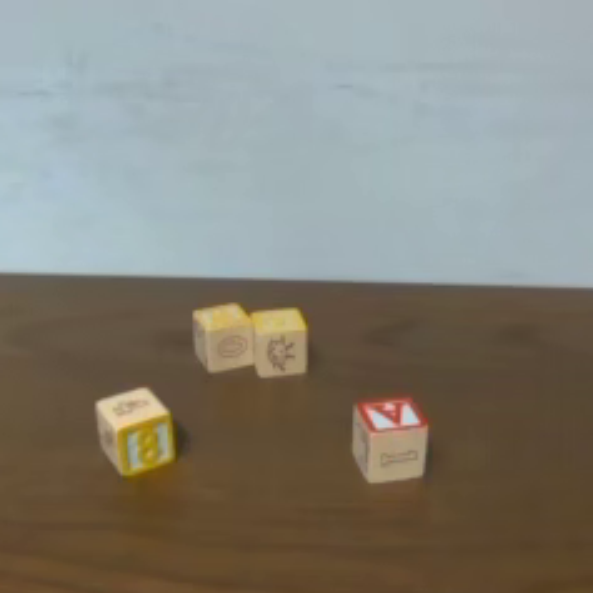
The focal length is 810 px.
Q1. Determine the physical width of the pale block @ (131, 414). A rough figure will do.
A1. About 4 cm.

Q2. How wide do my fingers need to spread to hold the white-faced block @ (386, 419)? A rough figure will do.
A2. About 3 cm.

Q3. So how far away from us is the pale block @ (131, 414) in this picture? A rough figure will do.
A3. About 40 cm.

Q4. Range to the white-faced block @ (386, 419)? A rough figure will do.
A4. About 39 cm.

